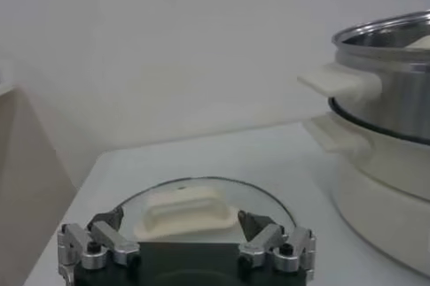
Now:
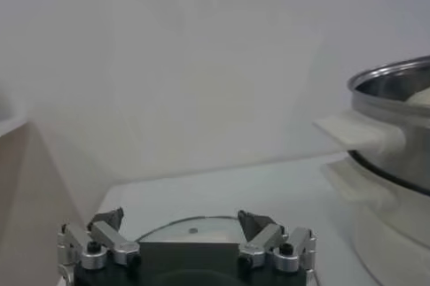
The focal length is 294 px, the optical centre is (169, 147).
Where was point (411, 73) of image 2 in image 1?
[395, 30]
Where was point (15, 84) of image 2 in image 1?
[0, 48]
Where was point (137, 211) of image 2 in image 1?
[126, 177]
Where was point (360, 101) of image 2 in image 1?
[342, 53]
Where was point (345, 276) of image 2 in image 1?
[323, 226]
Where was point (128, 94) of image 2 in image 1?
[116, 59]
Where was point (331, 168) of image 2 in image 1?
[313, 123]
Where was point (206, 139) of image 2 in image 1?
[195, 105]
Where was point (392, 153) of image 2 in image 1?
[370, 101]
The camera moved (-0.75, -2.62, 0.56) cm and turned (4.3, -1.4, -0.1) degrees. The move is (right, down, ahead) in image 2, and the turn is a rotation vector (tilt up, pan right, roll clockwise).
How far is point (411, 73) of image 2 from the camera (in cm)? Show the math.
Match in image 1: (395, 30)
Lens distortion: small
With the camera's turn undone = (395, 30) rotated by (-4.3, 1.4, 0.1) degrees = (401, 53)
Disparity in y = 53 - 73 = -20 px
Pixels from centre = 53 - 147 = -94 px
Depth = (focal length · move down - pixels from centre · move ahead) / disparity = (294 · (-2.62) - (-94) · 0.56) / (-20) = (-770.28 - (-52.64)) / (-20) = -717.64 / (-20) = 35.9 cm
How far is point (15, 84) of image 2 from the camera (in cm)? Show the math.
Match in image 1: (0, 48)
Lens distortion: small
With the camera's turn undone = (0, 48) rotated by (-4.3, 1.4, 0.1) degrees = (13, 73)
Disparity in y = 73 - 84 = -11 px
Pixels from centre = 73 - 147 = -74 px
Depth = (focal length · move down - pixels from centre · move ahead) / disparity = (294 · (-2.62) - (-74) · 0.56) / (-11) = (-770.28 - (-41.44)) / (-11) = -728.84 / (-11) = 66.3 cm
